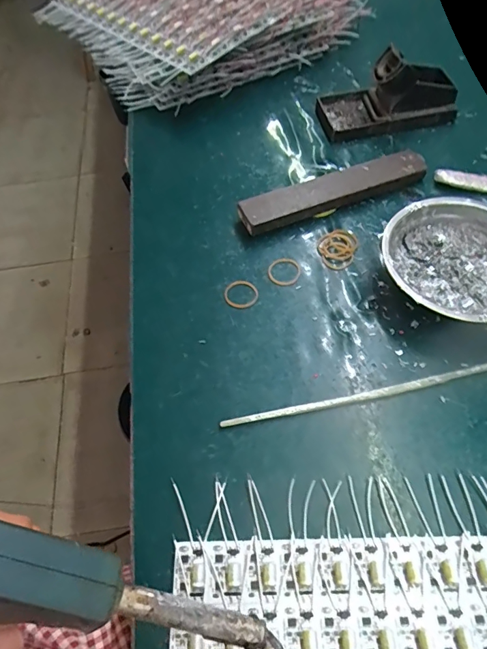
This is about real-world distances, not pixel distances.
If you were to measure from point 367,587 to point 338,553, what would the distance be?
0.080 feet

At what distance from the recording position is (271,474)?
1.008ft

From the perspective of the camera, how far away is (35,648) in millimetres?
338

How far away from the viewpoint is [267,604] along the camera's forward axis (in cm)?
26.7

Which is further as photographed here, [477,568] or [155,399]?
[155,399]

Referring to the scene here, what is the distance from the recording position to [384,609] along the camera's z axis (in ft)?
0.860

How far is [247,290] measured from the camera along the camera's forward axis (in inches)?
15.28

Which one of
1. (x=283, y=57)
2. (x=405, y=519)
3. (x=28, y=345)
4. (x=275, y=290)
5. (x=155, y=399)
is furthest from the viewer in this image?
(x=28, y=345)

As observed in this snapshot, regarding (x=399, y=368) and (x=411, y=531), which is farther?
(x=399, y=368)

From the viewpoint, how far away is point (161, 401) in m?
0.338

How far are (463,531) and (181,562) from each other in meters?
0.186

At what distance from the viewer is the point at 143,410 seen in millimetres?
334

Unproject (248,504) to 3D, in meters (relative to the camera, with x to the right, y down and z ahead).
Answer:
(0.004, 0.124, 0.296)

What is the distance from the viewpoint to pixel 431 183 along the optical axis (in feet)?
1.484

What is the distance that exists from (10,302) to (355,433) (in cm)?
122.6

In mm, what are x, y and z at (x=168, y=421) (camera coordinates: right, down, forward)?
(-57, 74, 328)

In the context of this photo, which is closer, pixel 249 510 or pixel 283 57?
pixel 249 510

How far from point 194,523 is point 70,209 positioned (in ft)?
4.436

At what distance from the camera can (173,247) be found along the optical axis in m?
0.422

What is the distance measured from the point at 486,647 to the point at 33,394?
1.110 m

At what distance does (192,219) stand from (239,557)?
30.6 centimetres

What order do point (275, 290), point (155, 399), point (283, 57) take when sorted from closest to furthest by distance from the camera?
point (155, 399)
point (275, 290)
point (283, 57)

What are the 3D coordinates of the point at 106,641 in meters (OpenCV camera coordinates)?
(-0.107, 0.249, 0.337)
